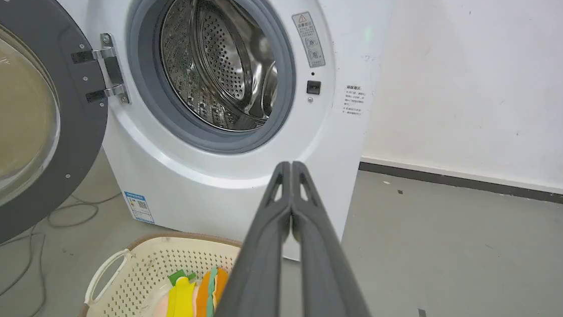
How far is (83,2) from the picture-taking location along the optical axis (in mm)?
427

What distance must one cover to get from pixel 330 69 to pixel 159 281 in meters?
0.605

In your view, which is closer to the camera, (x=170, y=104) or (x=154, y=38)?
(x=154, y=38)

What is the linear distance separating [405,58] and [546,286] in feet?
2.487

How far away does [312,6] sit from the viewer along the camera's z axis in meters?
0.347

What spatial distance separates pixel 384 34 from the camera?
0.327 metres

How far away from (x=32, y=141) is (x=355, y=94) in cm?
54.6

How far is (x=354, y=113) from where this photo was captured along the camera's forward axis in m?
0.395

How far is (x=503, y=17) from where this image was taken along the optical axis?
0.658 meters

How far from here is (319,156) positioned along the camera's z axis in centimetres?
45.5

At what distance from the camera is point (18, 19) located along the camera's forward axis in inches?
13.55

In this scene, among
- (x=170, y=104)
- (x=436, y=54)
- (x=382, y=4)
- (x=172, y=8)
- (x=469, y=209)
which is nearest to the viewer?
(x=382, y=4)

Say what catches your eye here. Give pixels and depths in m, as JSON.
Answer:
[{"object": "white wall", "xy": [493, 77], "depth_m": 0.737}]

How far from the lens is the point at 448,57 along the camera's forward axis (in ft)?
2.448

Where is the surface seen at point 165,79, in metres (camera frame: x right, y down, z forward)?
(-0.264, -0.180, 0.562)

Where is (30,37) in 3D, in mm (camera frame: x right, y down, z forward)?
(-389, -187, 364)

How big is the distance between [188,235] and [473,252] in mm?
793

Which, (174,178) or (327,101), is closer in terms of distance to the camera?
(327,101)
